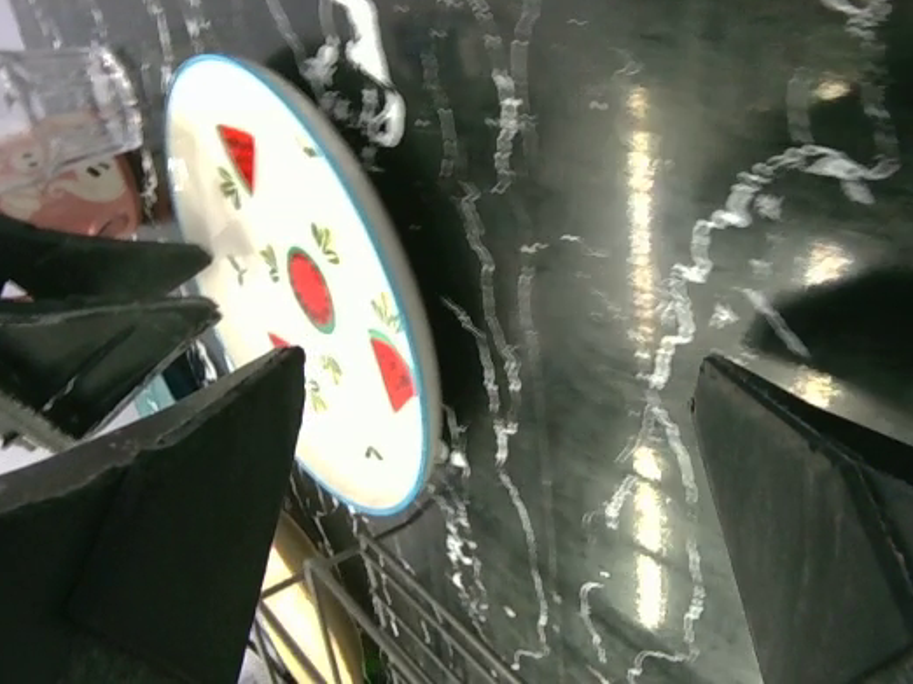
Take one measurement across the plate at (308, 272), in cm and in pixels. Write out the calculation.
Real span ≈ 19.4 cm
Edges: (209, 57), (402, 509)
Span in pixels = √((402 − 209)² + (509 − 57)²) = 491 px
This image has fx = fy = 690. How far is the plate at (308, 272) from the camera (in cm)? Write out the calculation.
Distance = focal length × real span ÷ span in pixels = 690 × 19.4 ÷ 491 = 27.3 cm
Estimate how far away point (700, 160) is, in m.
0.144
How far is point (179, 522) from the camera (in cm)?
9.2
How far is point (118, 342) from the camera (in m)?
0.296
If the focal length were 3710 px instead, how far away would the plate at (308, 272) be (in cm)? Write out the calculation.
Distance = focal length × real span ÷ span in pixels = 3710 × 19.4 ÷ 491 = 146.6 cm
